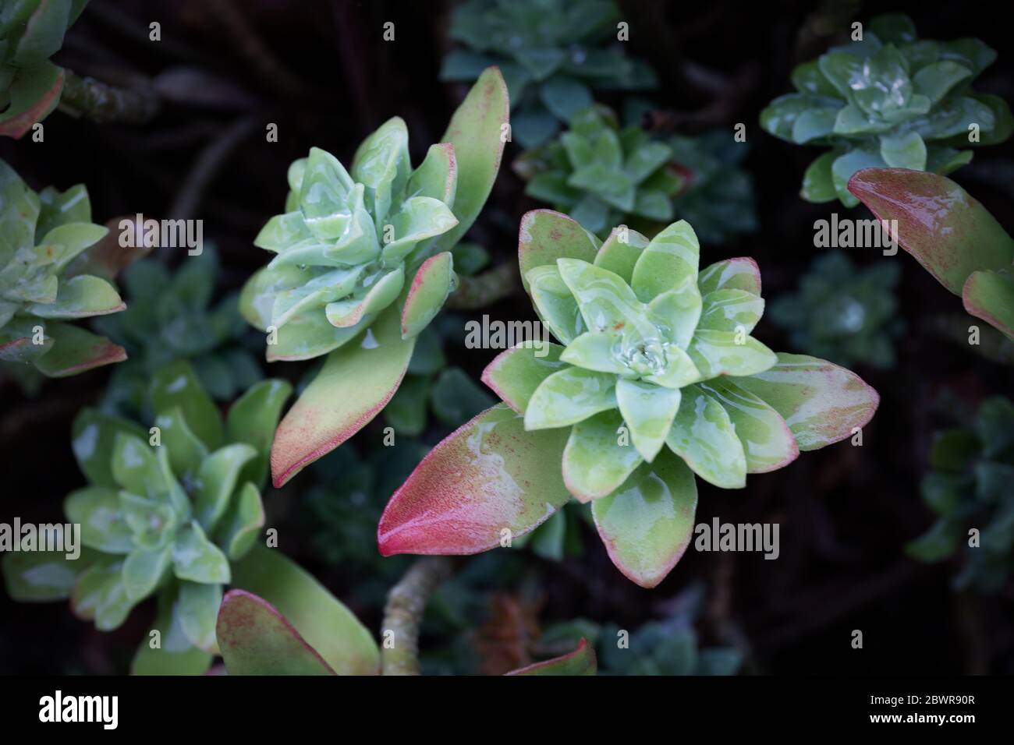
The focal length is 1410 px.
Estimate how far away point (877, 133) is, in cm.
32.3
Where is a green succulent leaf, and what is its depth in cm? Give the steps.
Location: (308, 611)
Endpoints: (243, 559), (377, 670)
Span in pixels = √((377 − 243)² + (670 − 559)²) = 174 px
Actual span ≈ 4.1 cm
Distance from the camera = focal length × actual span ÷ span in pixels = 1410 × 4.1 ÷ 174 = 33.2 cm
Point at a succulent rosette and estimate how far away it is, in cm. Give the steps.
Location: (622, 401)
Endpoints: (378, 531), (824, 361)
Span in pixels = √((824 − 378)² + (531 − 361)²) = 477 px
Actual span ≈ 9.5 cm
Distance from the camera = focal length × actual span ÷ span in pixels = 1410 × 9.5 ÷ 477 = 28.1 cm
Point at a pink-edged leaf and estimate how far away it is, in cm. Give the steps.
Location: (476, 489)
Endpoints: (379, 543), (566, 438)
Span in pixels = √((566 − 379)² + (543 − 438)²) = 214 px
Actual span ≈ 4.3 cm
Distance from the camera = focal length × actual span ÷ span in pixels = 1410 × 4.3 ÷ 214 = 28.3 cm
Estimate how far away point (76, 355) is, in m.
0.32
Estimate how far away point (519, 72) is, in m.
0.36
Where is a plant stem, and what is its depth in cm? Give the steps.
Location: (409, 616)
Endpoints: (388, 674), (429, 556)
Span in pixels = √((429 − 388)² + (674 − 556)²) = 125 px
Actual span ≈ 2.9 cm
Distance from the camera = focal length × actual span ÷ span in pixels = 1410 × 2.9 ÷ 125 = 32.7 cm
